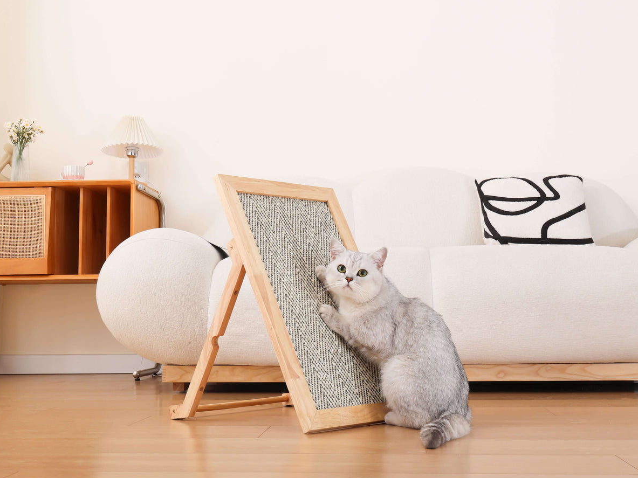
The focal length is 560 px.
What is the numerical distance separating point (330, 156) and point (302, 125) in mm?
218

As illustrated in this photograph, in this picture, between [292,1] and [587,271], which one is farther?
[292,1]

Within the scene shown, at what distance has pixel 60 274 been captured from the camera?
2.39 metres

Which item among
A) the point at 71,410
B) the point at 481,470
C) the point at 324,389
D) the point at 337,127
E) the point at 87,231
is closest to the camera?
the point at 481,470

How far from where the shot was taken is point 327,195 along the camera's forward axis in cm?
166

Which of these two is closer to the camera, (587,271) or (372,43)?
(587,271)

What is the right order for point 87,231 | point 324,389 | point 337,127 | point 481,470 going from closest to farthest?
point 481,470, point 324,389, point 87,231, point 337,127

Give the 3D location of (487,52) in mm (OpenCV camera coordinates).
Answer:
(862, -955, 2834)

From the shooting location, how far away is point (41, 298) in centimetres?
276

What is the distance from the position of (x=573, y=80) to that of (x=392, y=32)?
94cm

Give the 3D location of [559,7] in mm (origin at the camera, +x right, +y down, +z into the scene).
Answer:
(1224, -1180, 2811)

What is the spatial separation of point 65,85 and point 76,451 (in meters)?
2.33

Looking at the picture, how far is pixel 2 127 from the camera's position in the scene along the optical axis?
2874 millimetres

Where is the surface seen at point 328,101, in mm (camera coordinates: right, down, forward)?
(50, -708, 2860)

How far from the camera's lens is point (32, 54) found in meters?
2.90

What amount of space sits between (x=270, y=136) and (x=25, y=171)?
1160 mm

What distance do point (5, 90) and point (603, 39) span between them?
3.07m

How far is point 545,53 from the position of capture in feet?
9.21

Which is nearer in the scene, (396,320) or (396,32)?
(396,320)

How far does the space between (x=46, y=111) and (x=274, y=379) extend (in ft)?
6.55

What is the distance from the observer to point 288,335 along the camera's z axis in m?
1.24

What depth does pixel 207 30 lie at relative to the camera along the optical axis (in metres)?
2.90

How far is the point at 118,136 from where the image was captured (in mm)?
2568
